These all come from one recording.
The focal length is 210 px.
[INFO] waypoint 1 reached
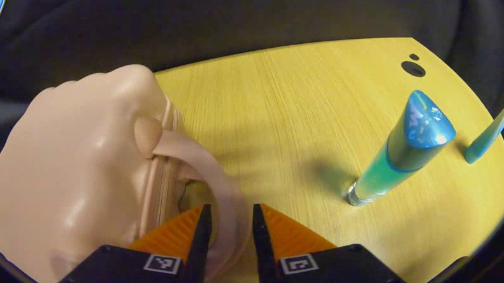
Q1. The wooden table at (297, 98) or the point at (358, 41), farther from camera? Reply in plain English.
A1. My answer is the point at (358, 41).

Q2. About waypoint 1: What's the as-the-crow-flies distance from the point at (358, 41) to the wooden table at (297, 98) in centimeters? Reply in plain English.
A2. I'd say 23.9 cm.

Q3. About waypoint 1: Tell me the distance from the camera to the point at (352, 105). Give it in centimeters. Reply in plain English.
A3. 26.3 cm or so.

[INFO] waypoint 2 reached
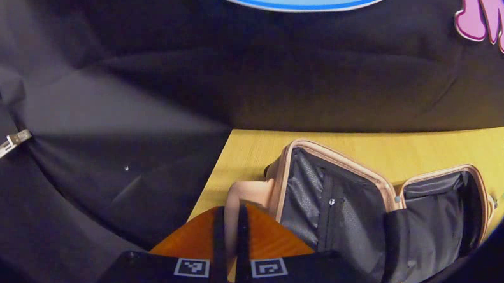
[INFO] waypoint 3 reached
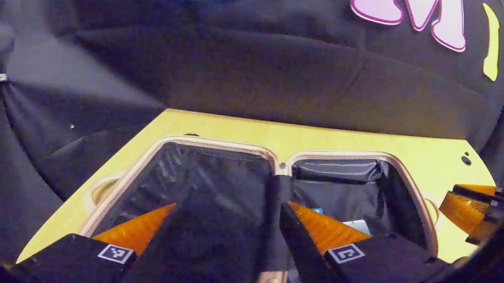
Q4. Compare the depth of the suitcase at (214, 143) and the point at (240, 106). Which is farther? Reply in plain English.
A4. Probably the point at (240, 106).

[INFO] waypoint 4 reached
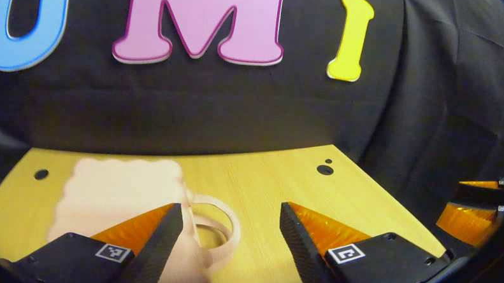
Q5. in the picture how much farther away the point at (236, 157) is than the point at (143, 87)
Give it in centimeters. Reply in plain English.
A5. Depth difference is 22.9 cm.

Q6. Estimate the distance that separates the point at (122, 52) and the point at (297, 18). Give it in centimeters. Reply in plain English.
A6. Estimated: 36.8 cm.

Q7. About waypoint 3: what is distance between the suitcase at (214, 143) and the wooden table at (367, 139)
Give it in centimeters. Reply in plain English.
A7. About 35.6 cm.

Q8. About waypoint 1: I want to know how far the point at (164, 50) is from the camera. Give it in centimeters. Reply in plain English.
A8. Somewhere near 31.6 cm.

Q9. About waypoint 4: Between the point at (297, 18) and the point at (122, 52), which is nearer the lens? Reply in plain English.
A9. It looks like the point at (122, 52) is nearer.

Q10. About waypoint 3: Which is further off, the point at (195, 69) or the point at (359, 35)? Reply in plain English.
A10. The more distant is the point at (195, 69).

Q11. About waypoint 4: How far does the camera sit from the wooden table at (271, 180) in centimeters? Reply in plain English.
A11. Approximately 56.6 cm.

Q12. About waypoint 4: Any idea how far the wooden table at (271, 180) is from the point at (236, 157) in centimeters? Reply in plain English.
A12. Around 12.7 cm, point to point.

